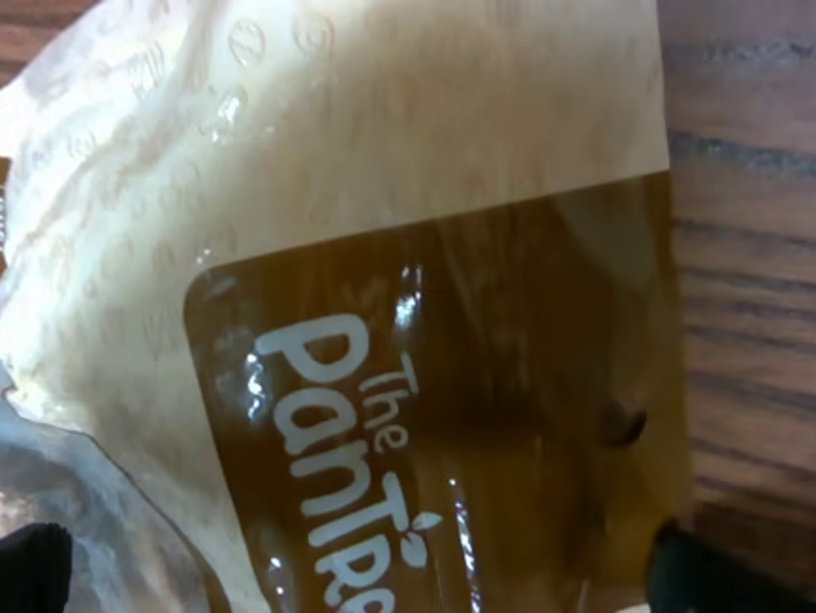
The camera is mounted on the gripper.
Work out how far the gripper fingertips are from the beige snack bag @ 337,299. 4.2 centimetres
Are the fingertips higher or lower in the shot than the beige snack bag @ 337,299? lower
